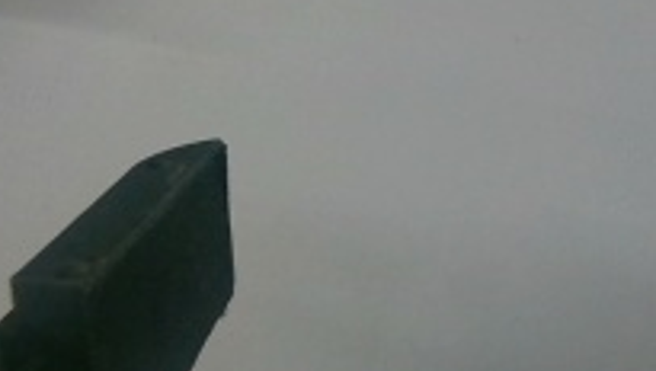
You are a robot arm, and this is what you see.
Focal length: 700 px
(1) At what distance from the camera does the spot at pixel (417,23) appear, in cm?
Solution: 21.5
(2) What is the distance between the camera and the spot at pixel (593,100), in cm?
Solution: 18.0
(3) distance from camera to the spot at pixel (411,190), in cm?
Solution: 17.7
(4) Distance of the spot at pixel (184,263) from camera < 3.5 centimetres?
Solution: no
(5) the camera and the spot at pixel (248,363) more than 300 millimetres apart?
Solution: no
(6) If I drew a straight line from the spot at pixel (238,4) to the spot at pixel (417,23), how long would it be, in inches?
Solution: 2.6
